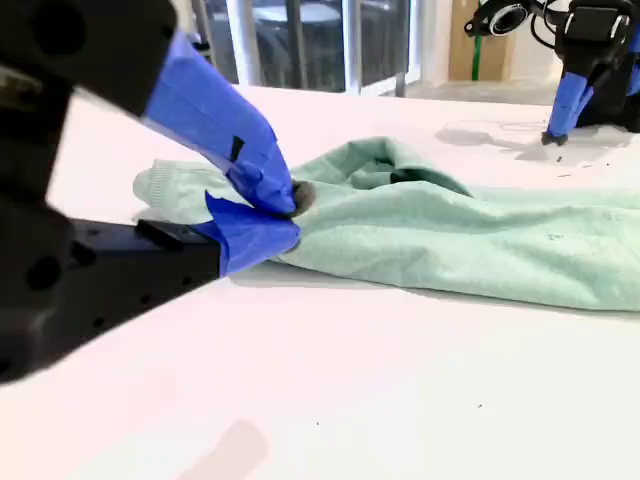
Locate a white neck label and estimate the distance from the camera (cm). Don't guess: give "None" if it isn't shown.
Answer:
None
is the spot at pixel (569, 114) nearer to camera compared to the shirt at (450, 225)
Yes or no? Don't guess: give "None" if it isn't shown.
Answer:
No
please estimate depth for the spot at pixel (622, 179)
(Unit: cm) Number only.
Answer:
18.3
